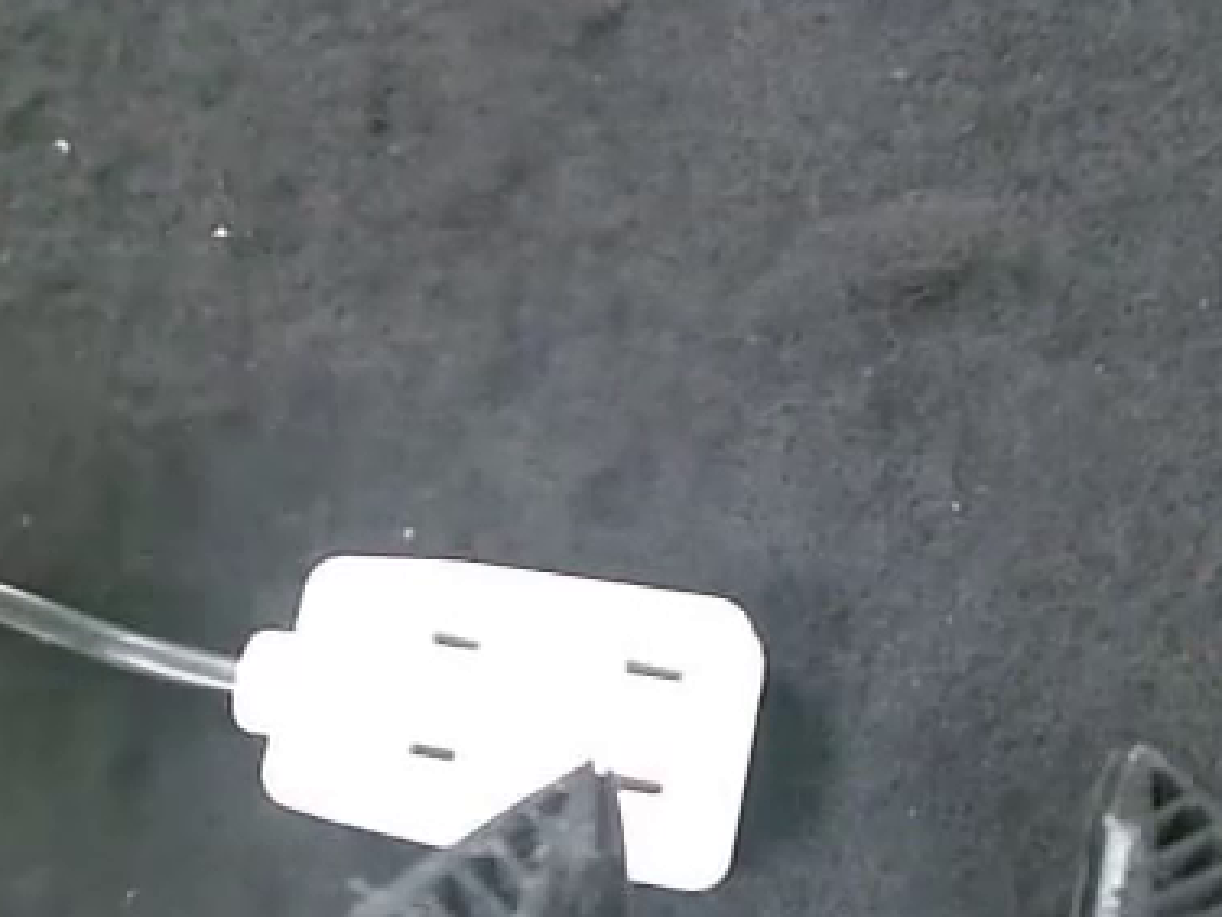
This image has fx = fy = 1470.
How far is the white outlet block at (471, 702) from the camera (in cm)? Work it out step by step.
True size ≈ 5.8 cm
Endpoints: (241, 662), (753, 753)
Size in the image = √((753 - 241)² + (753 - 662)²) = 520 px
Distance = focal length × true size / size in the image = 1470 × 5.8 / 520 = 16.4 cm
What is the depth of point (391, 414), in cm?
18.0
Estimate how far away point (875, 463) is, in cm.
17.2
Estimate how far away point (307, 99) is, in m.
0.19
